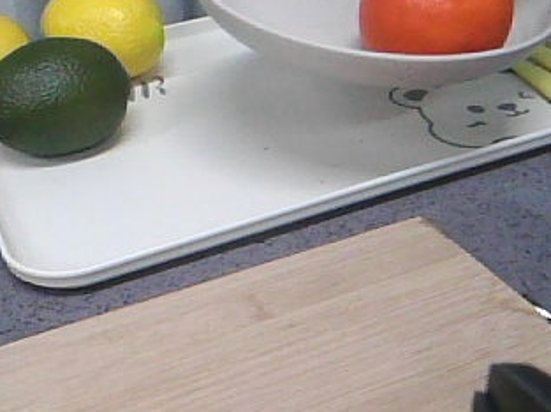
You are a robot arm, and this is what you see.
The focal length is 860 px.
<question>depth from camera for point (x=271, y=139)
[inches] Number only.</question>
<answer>19.7</answer>
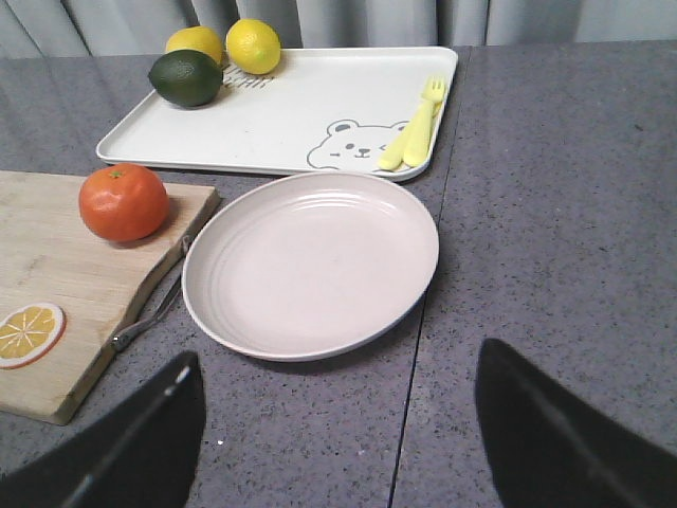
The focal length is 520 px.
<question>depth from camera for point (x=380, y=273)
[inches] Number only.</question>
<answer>15.7</answer>
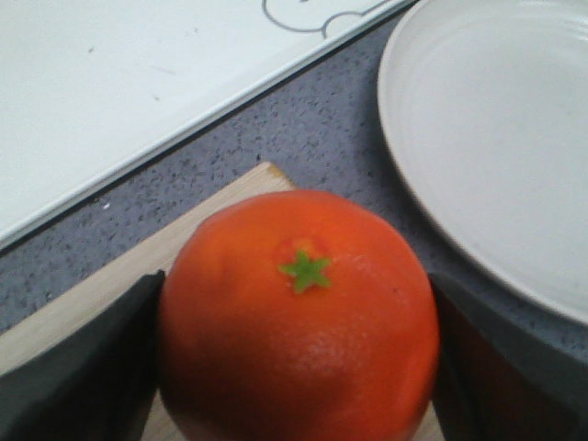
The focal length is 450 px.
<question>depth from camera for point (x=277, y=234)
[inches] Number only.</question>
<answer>3.7</answer>
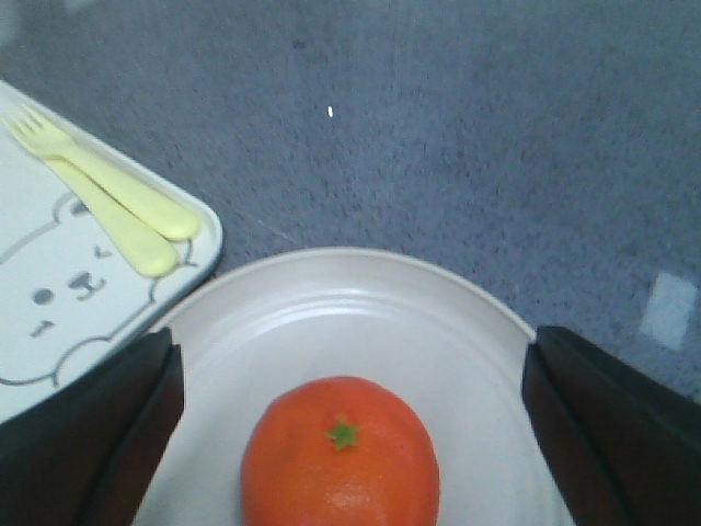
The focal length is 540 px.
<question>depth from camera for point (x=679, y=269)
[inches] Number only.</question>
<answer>11.5</answer>
